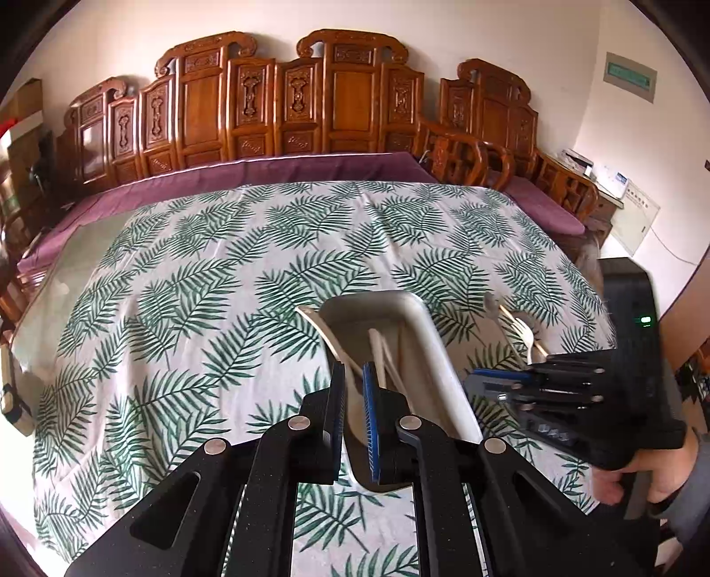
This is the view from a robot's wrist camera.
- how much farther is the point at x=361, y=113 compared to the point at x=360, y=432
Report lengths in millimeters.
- 827 mm
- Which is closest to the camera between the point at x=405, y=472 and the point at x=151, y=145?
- the point at x=405, y=472
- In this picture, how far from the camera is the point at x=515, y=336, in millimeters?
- 360 mm
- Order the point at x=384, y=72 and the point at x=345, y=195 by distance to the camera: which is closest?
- the point at x=345, y=195
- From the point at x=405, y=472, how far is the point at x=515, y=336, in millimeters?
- 376 mm
